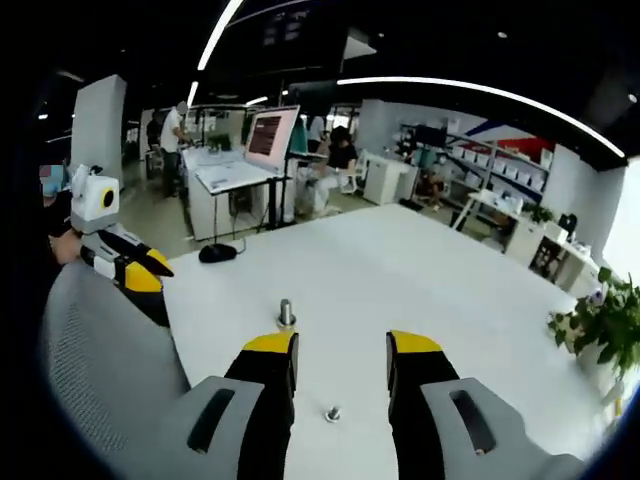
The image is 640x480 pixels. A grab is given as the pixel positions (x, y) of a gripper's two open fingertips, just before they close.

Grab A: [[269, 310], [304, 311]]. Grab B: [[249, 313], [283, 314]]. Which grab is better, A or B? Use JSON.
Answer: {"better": "A", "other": "finger_hits_object"}

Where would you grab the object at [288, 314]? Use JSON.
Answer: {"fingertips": [[274, 309], [299, 313]]}

